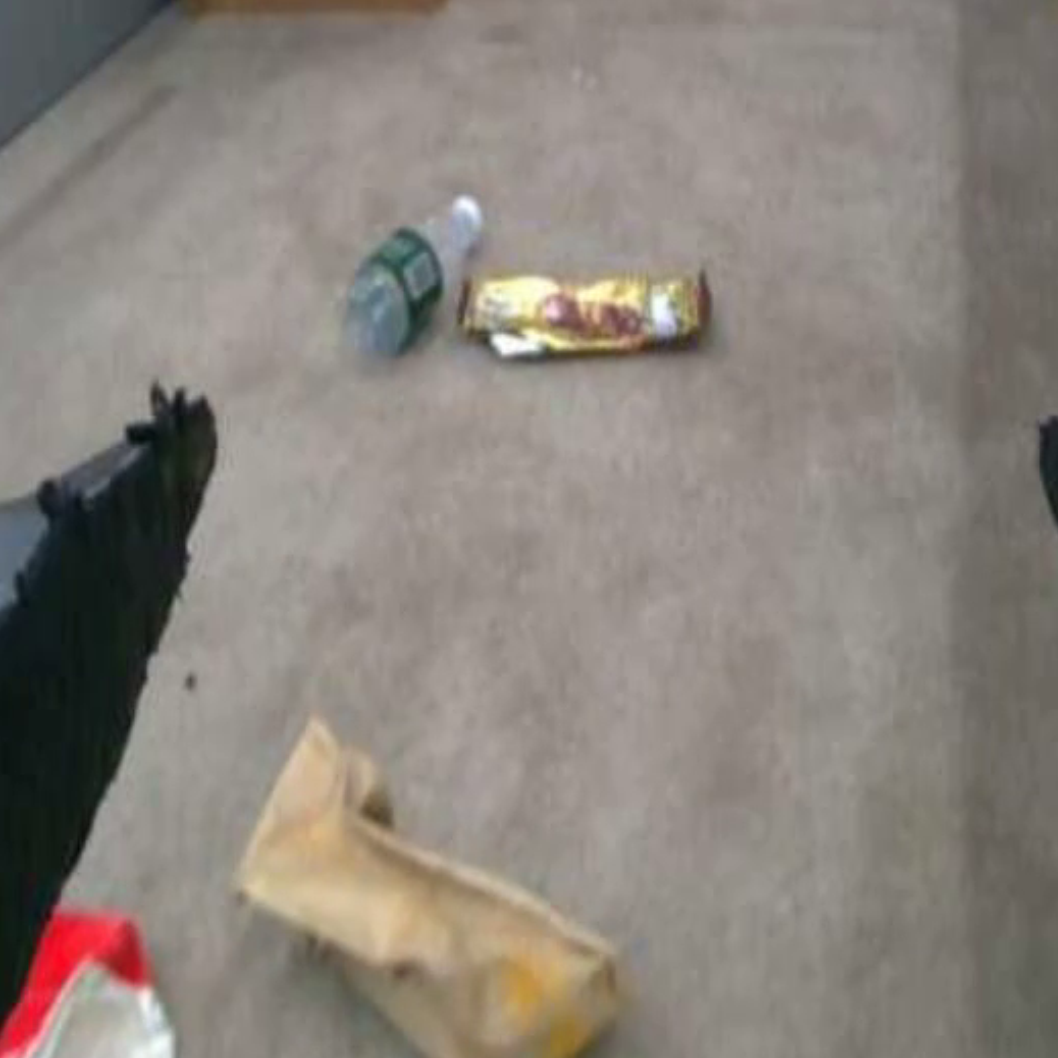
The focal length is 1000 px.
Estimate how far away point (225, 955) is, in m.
0.510
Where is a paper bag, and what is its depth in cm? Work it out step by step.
Location: (431, 926)
Endpoints: (263, 805), (583, 1051)
Size in pixels = sqrt((583 - 263)**2 + (1051 - 805)**2) = 404 px
Actual size ~ 17.5 cm
Depth = focal length * actual size / size in pixels = 1000 * 17.5 / 404 = 43.3 cm
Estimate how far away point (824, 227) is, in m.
0.901
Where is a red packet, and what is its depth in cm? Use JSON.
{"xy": [64, 1046], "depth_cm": 42.3}
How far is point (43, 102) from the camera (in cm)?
129.2
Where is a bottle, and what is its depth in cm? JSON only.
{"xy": [406, 280], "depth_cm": 81.7}
